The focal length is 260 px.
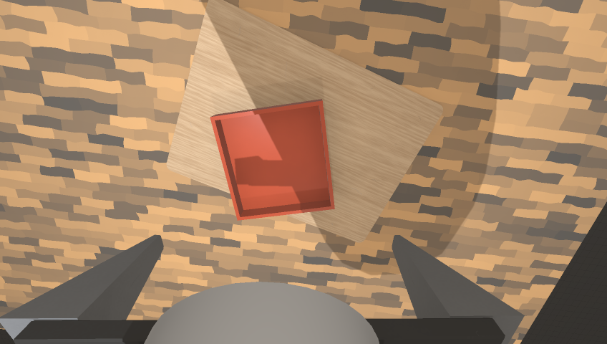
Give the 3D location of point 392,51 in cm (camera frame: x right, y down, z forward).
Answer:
(9.7, -13.1, 27.9)

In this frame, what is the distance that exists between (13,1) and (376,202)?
18.13 inches

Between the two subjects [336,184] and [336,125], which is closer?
[336,125]

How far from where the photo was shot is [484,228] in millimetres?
355

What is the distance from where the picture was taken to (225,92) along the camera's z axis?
29.5 centimetres

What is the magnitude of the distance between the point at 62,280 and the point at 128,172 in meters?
0.23

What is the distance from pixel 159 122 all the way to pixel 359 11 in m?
0.26

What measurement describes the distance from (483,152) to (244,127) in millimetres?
293

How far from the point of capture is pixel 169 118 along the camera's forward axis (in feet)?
1.01

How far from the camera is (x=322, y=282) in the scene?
392 mm

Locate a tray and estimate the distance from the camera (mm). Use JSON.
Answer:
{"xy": [275, 159], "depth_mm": 319}

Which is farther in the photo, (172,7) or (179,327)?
(172,7)

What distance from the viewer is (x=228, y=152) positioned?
0.32 metres

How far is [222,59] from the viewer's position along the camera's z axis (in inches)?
11.14

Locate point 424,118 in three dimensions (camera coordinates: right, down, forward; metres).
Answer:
(0.142, -0.063, 0.302)

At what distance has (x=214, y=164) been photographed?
0.33m

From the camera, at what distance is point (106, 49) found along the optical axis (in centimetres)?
28.3
